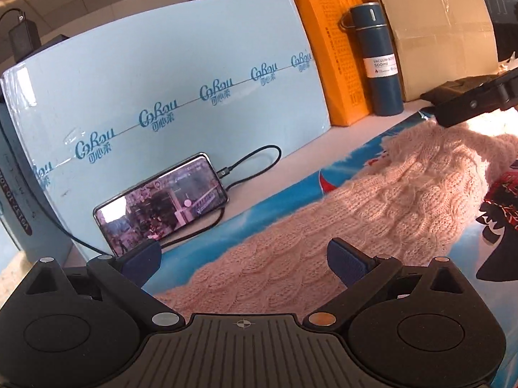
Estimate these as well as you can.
Query: Which side of the phone do I nudge, left or right, so it ends up farther from the middle of the image?
Result: right
Query: Suppose you stand behind the camera facing the same way. Which shoulder, left or right, is the phone farther from?
Result: right
